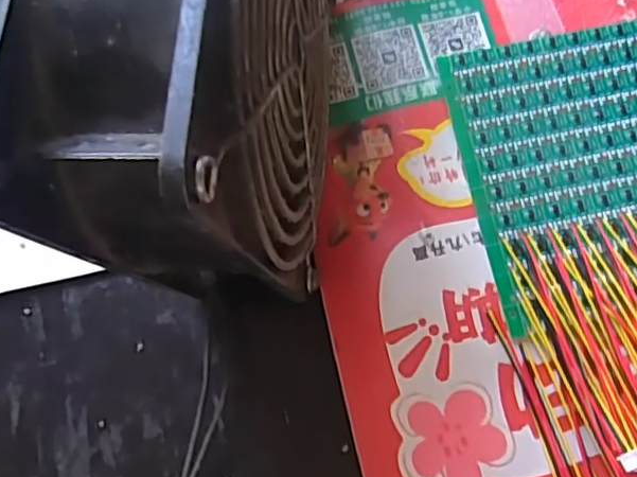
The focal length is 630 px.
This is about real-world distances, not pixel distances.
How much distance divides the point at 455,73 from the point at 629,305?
96 millimetres

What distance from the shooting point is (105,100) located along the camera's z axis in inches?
4.62

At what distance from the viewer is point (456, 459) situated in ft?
0.64

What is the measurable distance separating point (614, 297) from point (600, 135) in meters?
0.06

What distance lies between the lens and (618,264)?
19.9 centimetres

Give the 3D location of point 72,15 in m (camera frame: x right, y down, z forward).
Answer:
(-0.044, -0.041, 0.113)

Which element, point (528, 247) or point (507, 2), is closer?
point (528, 247)

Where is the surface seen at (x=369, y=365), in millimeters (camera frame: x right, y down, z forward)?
(16, 38, 198)

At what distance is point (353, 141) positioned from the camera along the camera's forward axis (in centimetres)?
22.1

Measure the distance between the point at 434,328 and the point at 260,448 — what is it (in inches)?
2.58

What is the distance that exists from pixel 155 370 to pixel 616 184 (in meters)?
0.16

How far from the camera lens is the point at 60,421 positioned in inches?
8.37

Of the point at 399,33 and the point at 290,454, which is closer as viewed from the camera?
the point at 290,454

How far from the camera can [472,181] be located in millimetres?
209

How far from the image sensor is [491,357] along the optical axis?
19.8cm

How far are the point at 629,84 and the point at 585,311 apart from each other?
3.25 inches

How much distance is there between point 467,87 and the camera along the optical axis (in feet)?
0.70

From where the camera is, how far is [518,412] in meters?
0.20

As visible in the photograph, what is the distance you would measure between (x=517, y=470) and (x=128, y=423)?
122 mm

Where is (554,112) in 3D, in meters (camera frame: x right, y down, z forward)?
(0.083, -0.044, 0.211)

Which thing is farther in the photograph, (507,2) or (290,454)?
(507,2)
